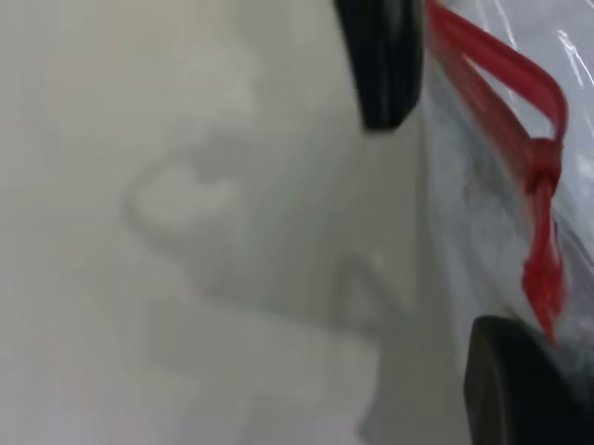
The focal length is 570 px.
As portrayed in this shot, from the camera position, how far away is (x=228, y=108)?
0.915ft

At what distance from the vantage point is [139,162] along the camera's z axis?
10.53 inches

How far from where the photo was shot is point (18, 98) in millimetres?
286

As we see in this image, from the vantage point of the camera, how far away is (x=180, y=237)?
250 millimetres

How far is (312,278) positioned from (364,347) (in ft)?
0.119

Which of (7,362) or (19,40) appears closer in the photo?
(7,362)

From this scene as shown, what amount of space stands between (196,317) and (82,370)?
0.050m

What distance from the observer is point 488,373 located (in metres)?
0.106

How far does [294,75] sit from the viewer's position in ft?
0.936

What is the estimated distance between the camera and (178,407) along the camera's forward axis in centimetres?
22.2

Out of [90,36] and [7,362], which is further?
[90,36]

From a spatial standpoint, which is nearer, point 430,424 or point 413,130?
point 430,424

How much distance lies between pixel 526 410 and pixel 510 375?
11 mm

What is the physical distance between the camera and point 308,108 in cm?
27.7

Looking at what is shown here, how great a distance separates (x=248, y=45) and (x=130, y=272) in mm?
131

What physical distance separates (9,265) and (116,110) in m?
0.088

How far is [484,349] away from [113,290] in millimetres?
175

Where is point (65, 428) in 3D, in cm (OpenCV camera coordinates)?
(-9.2, 7.7, 22.2)

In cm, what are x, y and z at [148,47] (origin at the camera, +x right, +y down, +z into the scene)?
(-8.0, -9.4, 29.5)

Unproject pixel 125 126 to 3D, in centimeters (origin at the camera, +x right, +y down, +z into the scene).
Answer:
(-8.6, -5.0, 27.6)

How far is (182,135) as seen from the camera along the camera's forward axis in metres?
0.273
